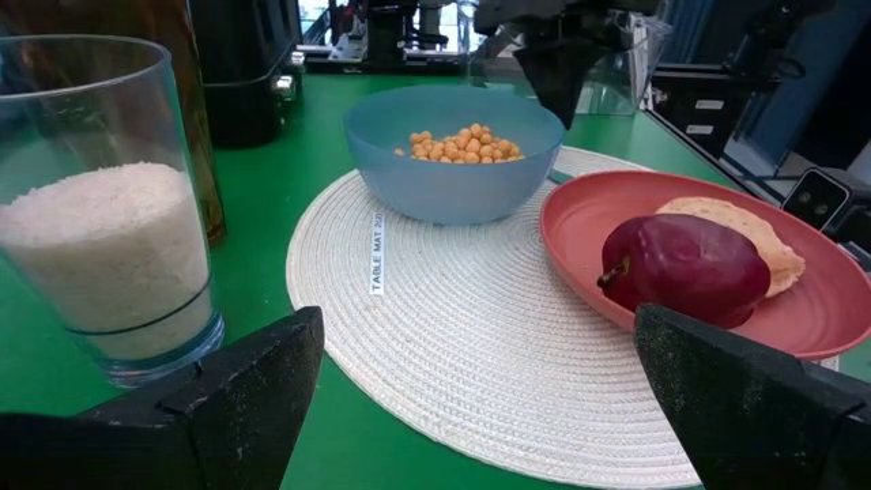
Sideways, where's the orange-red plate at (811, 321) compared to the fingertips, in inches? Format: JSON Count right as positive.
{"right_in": 8.3}
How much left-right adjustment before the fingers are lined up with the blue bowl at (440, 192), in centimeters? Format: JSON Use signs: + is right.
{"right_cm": -1.1}
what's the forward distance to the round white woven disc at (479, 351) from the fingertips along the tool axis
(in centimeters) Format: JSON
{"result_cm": 11.8}
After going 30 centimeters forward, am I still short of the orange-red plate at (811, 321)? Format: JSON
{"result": false}
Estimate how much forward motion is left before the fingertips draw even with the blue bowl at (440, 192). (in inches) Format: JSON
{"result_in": 7.9}
